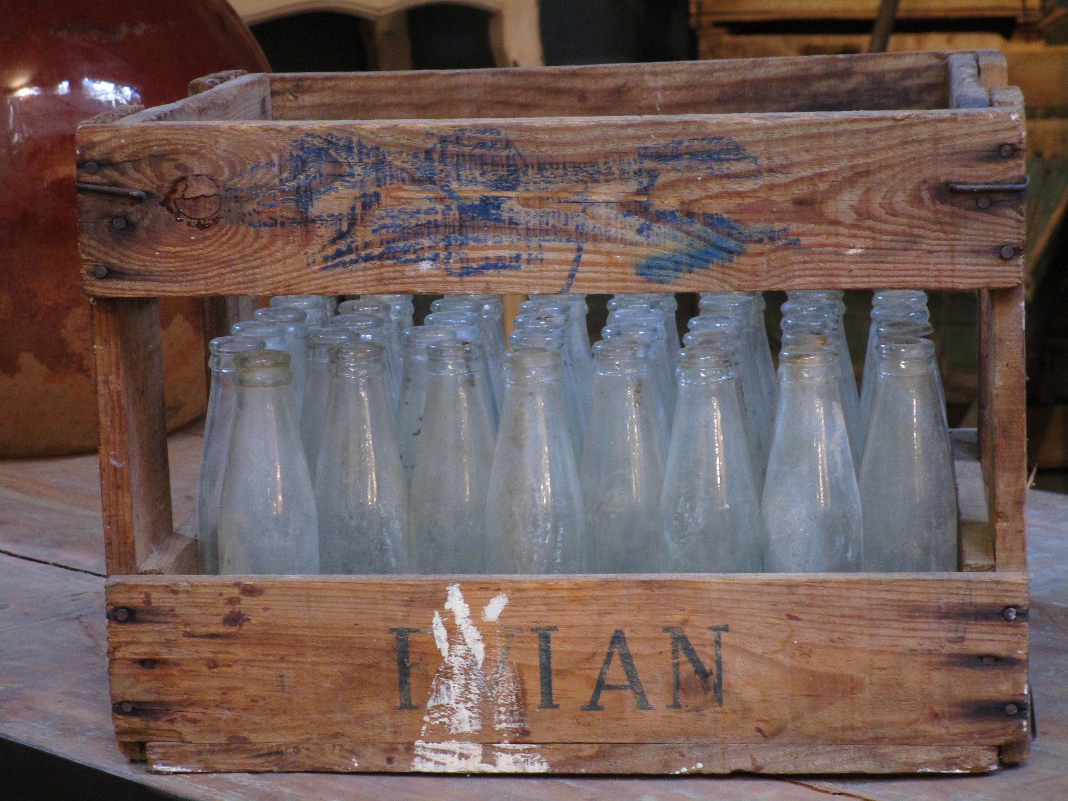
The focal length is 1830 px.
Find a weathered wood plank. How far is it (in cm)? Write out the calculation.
Position in the image: (553, 202)
Opposite edges: (79, 208), (1021, 202)
Span in the image = sqrt((1021 - 79)^2 + (208 - 202)^2) = 942 px
Real span ≈ 44.7 cm
Depth = focal length * real span / span in the image = 1830 * 44.7 / 942 = 86.8 cm
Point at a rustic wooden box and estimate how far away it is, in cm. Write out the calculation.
Position in the image: (565, 232)
Opposite edges: (104, 417), (1020, 405)
Span in the image = sqrt((1020 - 104)^2 + (417 - 405)^2) = 916 px
Real span ≈ 44.6 cm
Depth = focal length * real span / span in the image = 1830 * 44.6 / 916 = 89.1 cm
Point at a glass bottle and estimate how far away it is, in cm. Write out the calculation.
Position in the image: (216, 446)
Opposite edges: (203, 573), (231, 337)
Span in the image = sqrt((231 - 203)^2 + (573 - 337)^2) = 238 px
Real span ≈ 13.0 cm
Depth = focal length * real span / span in the image = 1830 * 13.0 / 238 = 100.0 cm
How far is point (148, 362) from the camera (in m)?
0.944
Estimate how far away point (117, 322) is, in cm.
90.2
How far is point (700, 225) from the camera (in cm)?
86.4
